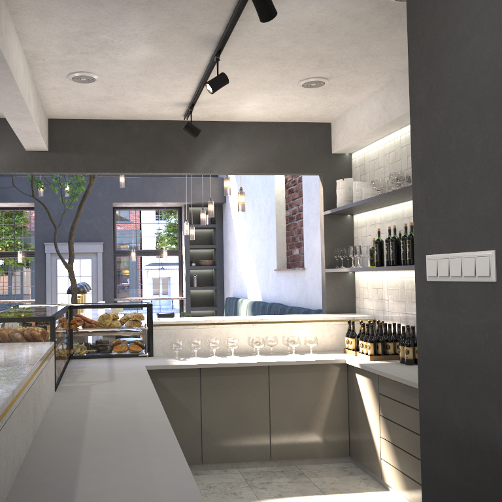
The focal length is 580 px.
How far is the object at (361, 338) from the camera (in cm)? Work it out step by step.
Opposite edges: (362, 321), (359, 352)
Actual span ≈ 26.0 cm
Span in pixels = √((362 − 359)² + (352 − 321)²) = 31 px
Depth = focal length × actual span / span in pixels = 580 × 26.0 / 31 = 486.5 cm
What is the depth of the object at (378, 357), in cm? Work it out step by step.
Opposite edges: (357, 356), (399, 358)
Actual span ≈ 33.5 cm
Span in pixels = √((399 − 357)² + (358 − 356)²) = 42 px
Depth = focal length × actual span / span in pixels = 580 × 33.5 / 42 = 462.6 cm
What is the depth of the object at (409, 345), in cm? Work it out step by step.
Opposite edges: (408, 326), (410, 365)
Actual span ≈ 28.7 cm
Span in pixels = √((410 − 408)² + (365 − 326)²) = 39 px
Depth = focal length × actual span / span in pixels = 580 × 28.7 / 39 = 426.8 cm
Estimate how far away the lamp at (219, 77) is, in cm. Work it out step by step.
Opposite edges: (216, 58), (228, 83)
Actual span ≈ 18.4 cm
Span in pixels = √((228 − 216)² + (83 − 58)²) = 28 px
Depth = focal length × actual span / span in pixels = 580 × 18.4 / 28 = 381.1 cm
